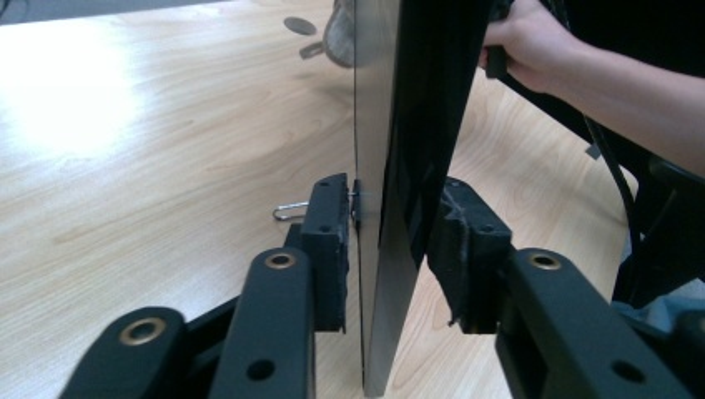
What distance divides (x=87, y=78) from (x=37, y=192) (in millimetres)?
134

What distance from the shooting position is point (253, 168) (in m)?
0.327

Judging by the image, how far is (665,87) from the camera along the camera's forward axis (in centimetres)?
35.0

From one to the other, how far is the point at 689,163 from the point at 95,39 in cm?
63.2

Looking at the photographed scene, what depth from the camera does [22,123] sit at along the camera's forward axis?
0.922ft

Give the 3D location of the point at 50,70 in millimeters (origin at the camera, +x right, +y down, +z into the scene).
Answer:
(-272, -116, 322)

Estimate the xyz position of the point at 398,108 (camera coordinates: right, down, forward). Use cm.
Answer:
(0.9, -1.7, 6.9)

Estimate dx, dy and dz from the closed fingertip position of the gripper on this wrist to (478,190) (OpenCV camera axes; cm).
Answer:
(13.3, -1.2, 30.0)

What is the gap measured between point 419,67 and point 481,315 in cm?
5.6

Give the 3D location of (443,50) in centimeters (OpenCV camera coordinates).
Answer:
(1.5, -2.5, 6.1)

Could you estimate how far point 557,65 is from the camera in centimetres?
37.7

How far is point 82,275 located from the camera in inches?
8.98

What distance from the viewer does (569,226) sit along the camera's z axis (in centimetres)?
42.4

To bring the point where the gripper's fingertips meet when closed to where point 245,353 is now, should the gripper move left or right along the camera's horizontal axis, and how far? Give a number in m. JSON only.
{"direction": "left", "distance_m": 0.025}

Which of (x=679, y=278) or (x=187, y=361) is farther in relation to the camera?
(x=679, y=278)

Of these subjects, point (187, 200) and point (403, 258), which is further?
point (187, 200)

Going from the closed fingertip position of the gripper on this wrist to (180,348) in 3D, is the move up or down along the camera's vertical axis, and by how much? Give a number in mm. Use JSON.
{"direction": "down", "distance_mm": 22}

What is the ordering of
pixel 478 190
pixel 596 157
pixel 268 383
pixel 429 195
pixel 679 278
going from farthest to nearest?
1. pixel 596 157
2. pixel 679 278
3. pixel 478 190
4. pixel 429 195
5. pixel 268 383

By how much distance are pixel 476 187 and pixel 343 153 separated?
0.159m

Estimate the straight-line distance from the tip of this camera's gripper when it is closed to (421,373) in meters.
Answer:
0.197

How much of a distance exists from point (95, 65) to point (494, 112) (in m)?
0.501

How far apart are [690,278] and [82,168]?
2.193 ft

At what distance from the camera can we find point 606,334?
54 millimetres

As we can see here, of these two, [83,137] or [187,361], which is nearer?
[187,361]

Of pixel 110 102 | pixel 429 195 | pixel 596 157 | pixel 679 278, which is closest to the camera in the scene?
pixel 429 195

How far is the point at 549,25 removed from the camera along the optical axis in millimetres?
377

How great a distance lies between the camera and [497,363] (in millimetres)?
283
